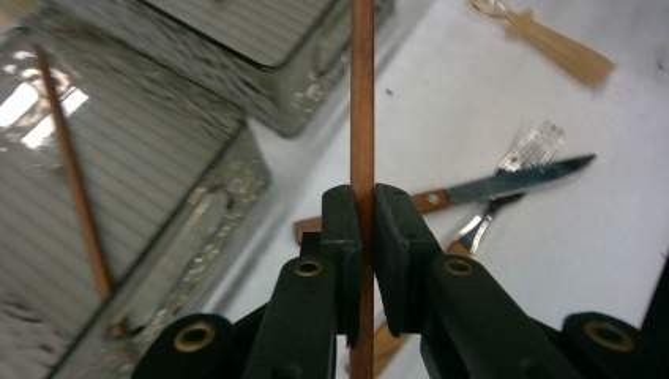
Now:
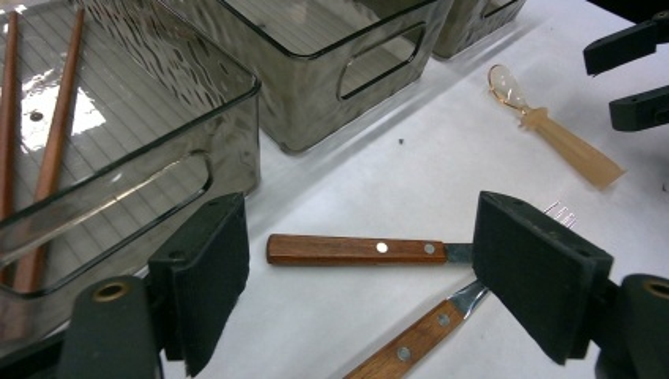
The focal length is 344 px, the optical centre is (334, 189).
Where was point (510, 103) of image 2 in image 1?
[492, 12]
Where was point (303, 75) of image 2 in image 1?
[281, 80]
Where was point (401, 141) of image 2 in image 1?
[389, 91]
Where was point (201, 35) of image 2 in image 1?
[175, 73]
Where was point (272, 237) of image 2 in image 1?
[296, 225]
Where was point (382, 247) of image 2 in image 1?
hidden
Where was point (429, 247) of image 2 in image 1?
[433, 197]
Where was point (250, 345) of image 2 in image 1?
hidden
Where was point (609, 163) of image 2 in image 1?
[600, 58]
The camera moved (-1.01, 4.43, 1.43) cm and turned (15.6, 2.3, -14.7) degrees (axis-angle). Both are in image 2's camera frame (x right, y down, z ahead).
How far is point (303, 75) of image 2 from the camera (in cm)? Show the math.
Same point in image 1: (281, 80)
Lens distortion: small
With the camera's turn undone = (281, 80) rotated by (-15.6, -2.3, 14.7) degrees = (286, 165)
Shift in y = 165 - 75 = 90 px
Pixels from centre = 165 - 189 = -24 px
Depth = (focal length * move down - pixels from centre * move ahead) / shift = (344 * 4.43 - (-24) * 1.43) / 90 = (1523.92 - (-34.32)) / 90 = 1558.24 / 90 = 17.3 cm
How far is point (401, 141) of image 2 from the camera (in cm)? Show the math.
Same point in image 1: (389, 91)
Lens distortion: small
With the camera's turn undone = (389, 91) rotated by (-15.6, -2.3, 14.7) degrees = (384, 201)
Shift in y = 201 - 141 = 60 px
Pixels from centre = 201 - 189 = 12 px
Depth = (focal length * move down - pixels from centre * move ahead) / shift = (344 * 4.43 - 12 * 1.43) / 60 = (1523.92 - 17.16) / 60 = 1506.76 / 60 = 25.1 cm
